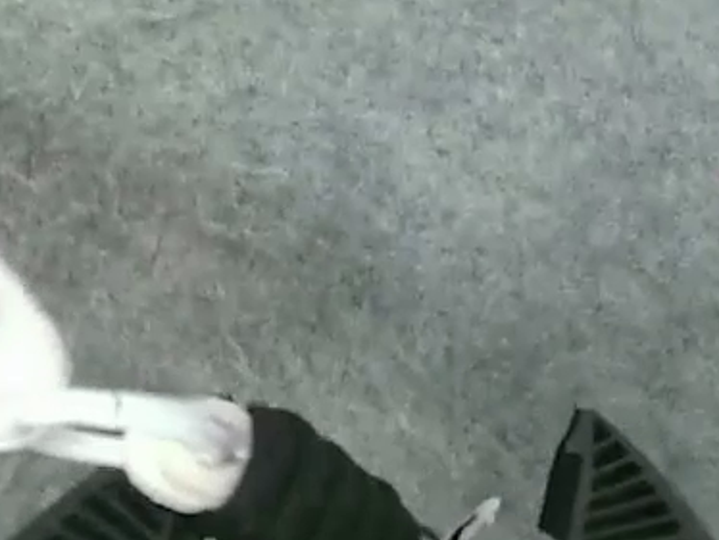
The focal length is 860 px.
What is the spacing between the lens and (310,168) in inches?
10.24

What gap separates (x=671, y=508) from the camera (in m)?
0.10

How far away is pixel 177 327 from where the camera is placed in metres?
0.24

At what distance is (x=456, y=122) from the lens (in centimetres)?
27.4

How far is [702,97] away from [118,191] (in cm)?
19.2

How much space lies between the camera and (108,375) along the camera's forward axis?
23.0 centimetres

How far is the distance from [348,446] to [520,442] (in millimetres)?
48

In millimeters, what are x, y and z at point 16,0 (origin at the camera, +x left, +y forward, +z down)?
(106, 266, -83)

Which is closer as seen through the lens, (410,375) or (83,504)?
(83,504)

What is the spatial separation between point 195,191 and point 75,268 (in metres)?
0.04

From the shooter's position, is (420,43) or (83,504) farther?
(420,43)

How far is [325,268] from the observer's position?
25.0 centimetres

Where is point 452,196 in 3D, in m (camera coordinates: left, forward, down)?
(-0.028, 0.264, -0.022)

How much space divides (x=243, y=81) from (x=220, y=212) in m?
0.04

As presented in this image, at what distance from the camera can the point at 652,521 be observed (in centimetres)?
10.1

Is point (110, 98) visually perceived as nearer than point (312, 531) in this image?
No

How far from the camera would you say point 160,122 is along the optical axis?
258 millimetres

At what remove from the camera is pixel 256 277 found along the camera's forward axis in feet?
0.81

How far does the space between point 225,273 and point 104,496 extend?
0.467ft

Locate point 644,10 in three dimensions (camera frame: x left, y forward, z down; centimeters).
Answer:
(-9.7, 30.5, -8.9)

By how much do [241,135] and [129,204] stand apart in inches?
1.56
